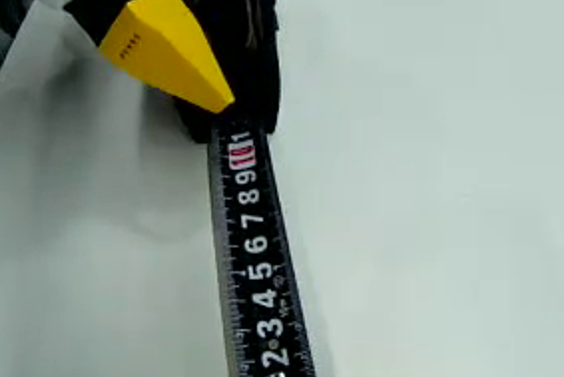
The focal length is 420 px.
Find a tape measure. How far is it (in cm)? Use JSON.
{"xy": [270, 358], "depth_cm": 12.0}
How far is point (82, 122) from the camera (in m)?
0.199
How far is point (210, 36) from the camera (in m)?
0.143
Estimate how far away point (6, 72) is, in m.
0.235
